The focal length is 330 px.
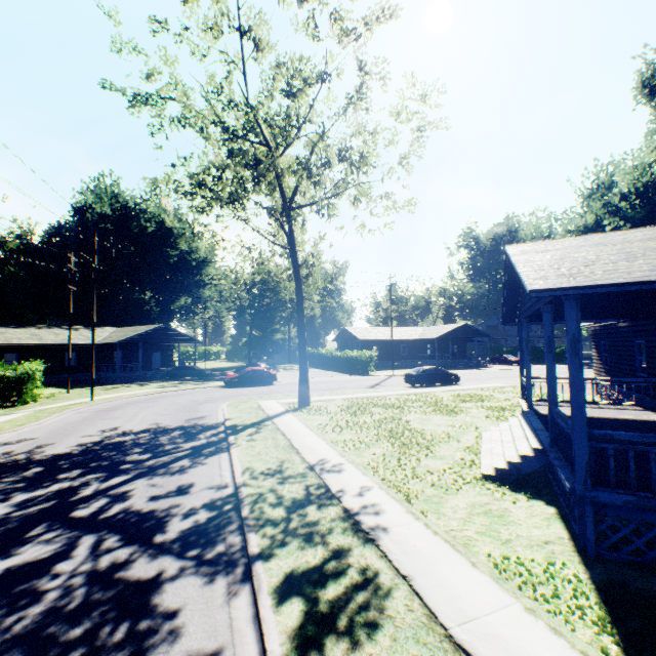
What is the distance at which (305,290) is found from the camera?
230ft

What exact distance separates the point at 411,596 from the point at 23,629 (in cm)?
513

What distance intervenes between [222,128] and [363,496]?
15.8 m

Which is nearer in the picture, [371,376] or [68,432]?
[68,432]

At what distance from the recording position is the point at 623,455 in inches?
292

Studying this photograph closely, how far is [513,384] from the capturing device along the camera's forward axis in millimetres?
27484

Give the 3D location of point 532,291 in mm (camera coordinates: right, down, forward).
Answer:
(3429, -610, 5500)

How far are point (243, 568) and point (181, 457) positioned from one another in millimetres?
6524

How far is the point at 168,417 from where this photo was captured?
56.7 ft

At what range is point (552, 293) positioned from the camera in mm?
5414

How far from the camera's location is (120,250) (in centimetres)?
4891

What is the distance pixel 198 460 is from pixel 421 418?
10.2 meters

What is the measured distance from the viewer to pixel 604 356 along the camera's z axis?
19.7m

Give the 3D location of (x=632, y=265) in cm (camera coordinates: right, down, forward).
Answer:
(530, -108, 570)

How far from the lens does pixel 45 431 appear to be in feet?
48.7

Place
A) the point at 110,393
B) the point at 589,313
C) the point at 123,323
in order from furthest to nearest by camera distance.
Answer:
the point at 123,323 > the point at 110,393 > the point at 589,313

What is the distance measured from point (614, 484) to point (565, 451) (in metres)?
1.33

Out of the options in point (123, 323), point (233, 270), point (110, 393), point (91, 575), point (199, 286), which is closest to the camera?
point (91, 575)

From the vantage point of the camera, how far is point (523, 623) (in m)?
4.08

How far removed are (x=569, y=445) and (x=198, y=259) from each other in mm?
67655

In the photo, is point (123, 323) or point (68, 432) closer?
point (68, 432)

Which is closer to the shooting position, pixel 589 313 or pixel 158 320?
pixel 589 313

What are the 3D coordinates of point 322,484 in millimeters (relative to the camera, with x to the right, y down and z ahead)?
(-143, 3961, 8312)
